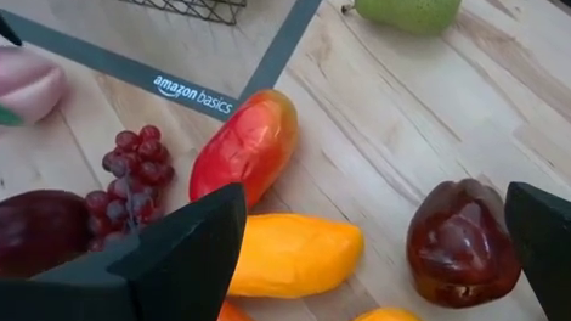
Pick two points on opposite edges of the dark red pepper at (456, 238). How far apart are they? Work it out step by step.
Real span: about 8.0 cm
Edges: (441, 184), (476, 305)
Span in pixels = sqrt((476 - 441)^2 + (305 - 184)^2) = 126 px
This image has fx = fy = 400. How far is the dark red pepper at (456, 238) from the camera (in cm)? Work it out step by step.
Distance = focal length * real span / span in pixels = 400 * 8.0 / 126 = 25.4 cm
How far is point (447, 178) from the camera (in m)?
0.327
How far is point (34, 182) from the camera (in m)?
0.369
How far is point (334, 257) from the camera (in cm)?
27.2
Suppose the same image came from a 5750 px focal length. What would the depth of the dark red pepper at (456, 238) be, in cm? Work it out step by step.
Distance = focal length * real span / span in pixels = 5750 * 8.0 / 126 = 365.1 cm
